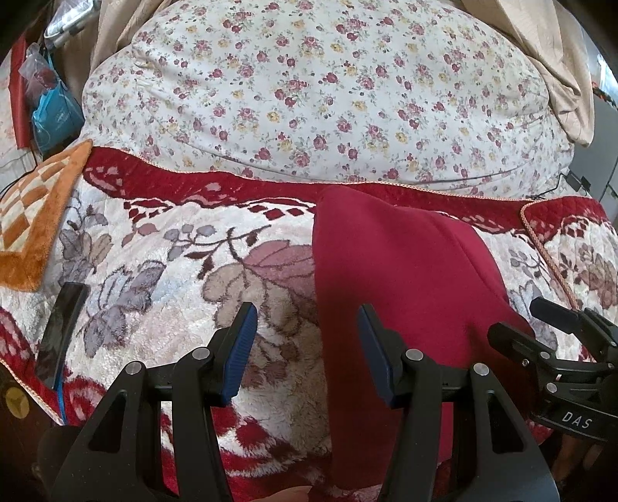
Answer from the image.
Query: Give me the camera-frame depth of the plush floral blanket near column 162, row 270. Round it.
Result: 10 inches
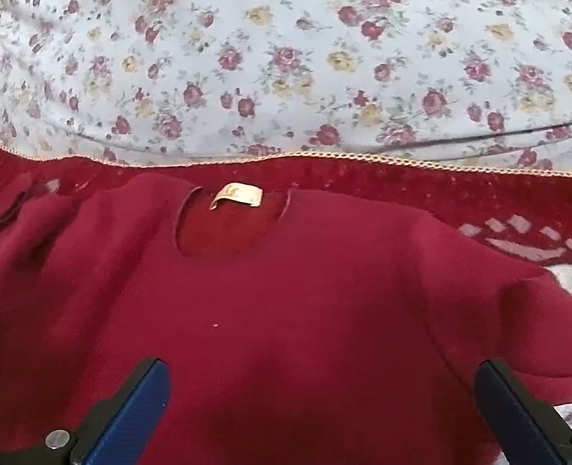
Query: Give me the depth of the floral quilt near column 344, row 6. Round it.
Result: 13 inches
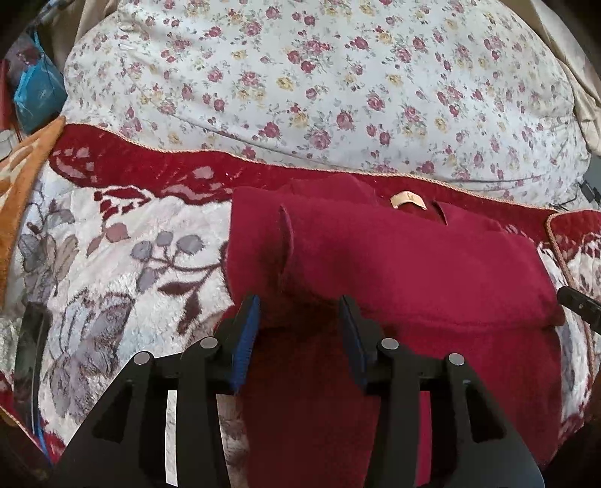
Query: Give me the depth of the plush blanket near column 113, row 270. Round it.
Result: 7 inches
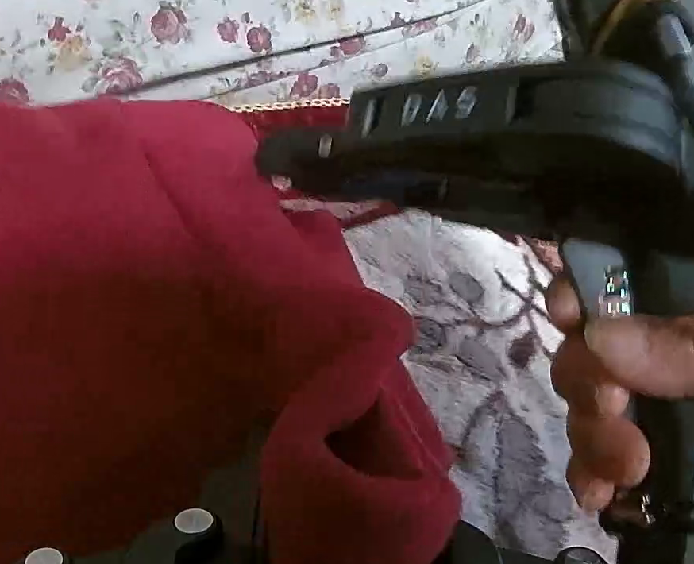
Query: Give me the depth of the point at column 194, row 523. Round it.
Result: 3 inches
